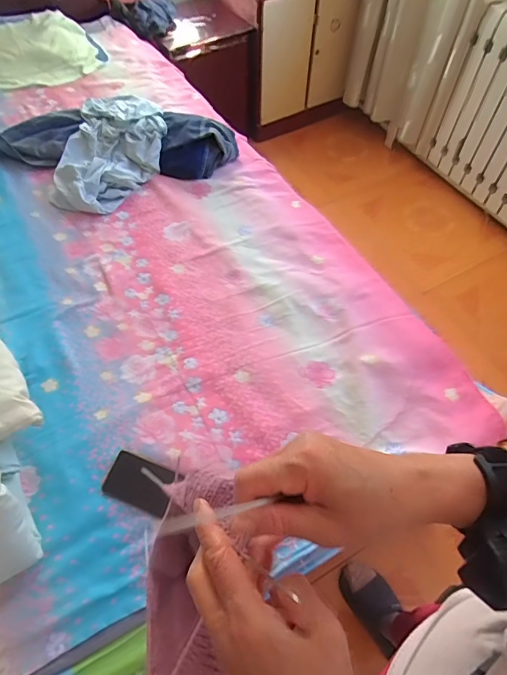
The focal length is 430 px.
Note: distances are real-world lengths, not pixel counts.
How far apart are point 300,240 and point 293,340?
30.8 centimetres

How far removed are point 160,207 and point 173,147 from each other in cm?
18.3

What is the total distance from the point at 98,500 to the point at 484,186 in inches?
69.40

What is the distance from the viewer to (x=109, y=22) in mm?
1822

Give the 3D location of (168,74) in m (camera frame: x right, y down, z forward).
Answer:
(-0.323, -1.004, 1.647)

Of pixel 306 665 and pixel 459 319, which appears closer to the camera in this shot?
pixel 306 665

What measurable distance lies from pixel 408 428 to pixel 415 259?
1036 millimetres

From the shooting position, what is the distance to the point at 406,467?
0.892 feet

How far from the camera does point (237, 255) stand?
1039mm

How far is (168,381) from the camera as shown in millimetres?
857

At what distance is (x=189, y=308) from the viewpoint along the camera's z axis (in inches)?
37.84

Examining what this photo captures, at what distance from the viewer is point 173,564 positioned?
1.417 feet

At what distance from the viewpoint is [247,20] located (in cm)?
200.0

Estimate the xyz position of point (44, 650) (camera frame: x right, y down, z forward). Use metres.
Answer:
(-0.304, 0.456, 0.629)

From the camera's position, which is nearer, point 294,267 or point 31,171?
point 294,267

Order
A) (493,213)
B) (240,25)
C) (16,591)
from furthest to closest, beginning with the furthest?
(240,25) → (493,213) → (16,591)

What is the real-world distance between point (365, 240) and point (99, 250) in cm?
109.7

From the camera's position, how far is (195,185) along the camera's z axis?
1188 millimetres

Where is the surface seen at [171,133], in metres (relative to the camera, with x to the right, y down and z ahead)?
(-0.230, -0.576, 1.217)

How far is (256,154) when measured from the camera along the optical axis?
1301 mm

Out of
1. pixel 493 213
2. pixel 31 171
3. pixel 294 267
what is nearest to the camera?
pixel 294 267

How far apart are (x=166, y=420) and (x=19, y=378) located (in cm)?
26.4

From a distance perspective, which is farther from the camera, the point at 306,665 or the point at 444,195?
the point at 444,195
